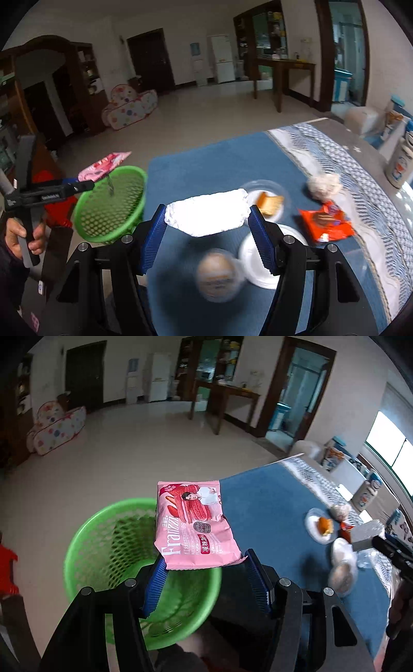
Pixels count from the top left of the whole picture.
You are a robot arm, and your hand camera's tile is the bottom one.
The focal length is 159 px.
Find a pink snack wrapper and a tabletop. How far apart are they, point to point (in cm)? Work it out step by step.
Pink snack wrapper: at (196, 527), depth ≈ 13.2 cm
Tabletop: at (271, 517), depth ≈ 29.3 cm
Difference across the image ≈ 13.6 cm
Depth difference = 29.3 - 13.2 = 16.1 cm
Straight-line distance = √(difference across the image² + depth difference²) = √(13.6² + 16.1²) = 21.1 cm
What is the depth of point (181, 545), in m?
0.111
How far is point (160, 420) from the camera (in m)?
2.317
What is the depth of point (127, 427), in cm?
200.7
